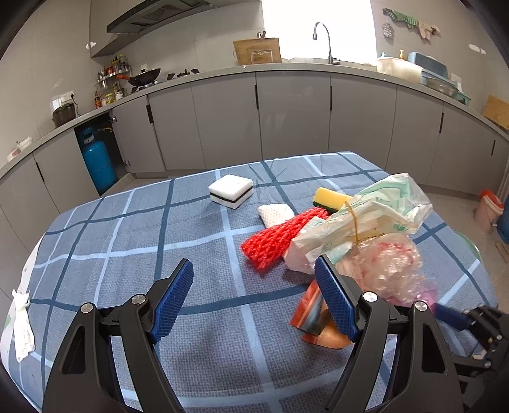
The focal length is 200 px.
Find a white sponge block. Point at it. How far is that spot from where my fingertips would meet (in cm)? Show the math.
Where the fingertips would meet: at (251, 259), depth ≈ 13.1 cm
White sponge block: at (228, 191), depth ≈ 30.3 cm
Ahead = object depth - fingertip depth = 30.3 - 13.1 = 17.2 cm
Right of the fingertips ≈ -3.6 cm
Down from the fingertips ≈ -6.1 cm
Straight-line distance = √(ahead² + right² + down²) = √(17.2² + (-3.6)² + (-6.1)²) = 18.6 cm
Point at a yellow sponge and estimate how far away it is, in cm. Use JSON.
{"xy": [326, 198], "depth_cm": 25.3}
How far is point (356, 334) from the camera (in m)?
0.056
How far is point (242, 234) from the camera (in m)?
0.269
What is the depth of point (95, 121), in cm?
119.5
